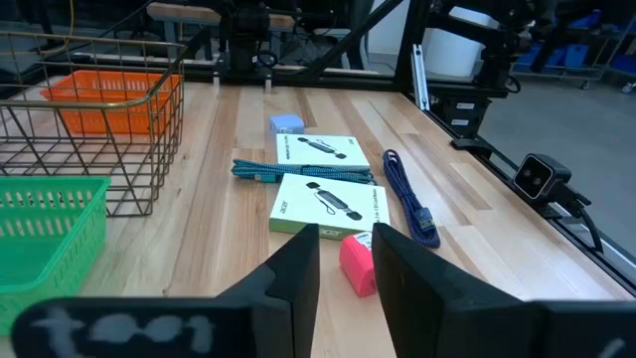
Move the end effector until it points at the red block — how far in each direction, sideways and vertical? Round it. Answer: right by 2 cm / down by 9 cm
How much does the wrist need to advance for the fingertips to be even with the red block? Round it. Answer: 12 cm
